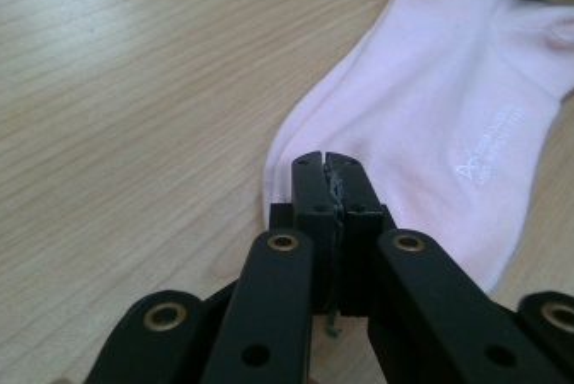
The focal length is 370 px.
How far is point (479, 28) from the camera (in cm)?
15.7
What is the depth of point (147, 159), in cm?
11.3
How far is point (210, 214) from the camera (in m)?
0.108
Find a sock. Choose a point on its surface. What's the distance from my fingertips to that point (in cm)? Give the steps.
Where the fingertips would meet: at (317, 203), depth ≈ 11.4 cm
Sock: at (435, 104), depth ≈ 12.1 cm
Ahead = object depth - fingertip depth = 12.1 - 11.4 = 0.7 cm
Right of the fingertips ≈ 3.9 cm
Down from the fingertips ≈ -3.2 cm
Total distance = √(ahead² + right² + down²) = √(0.7² + 3.9² + (-3.2)²) = 5.1 cm
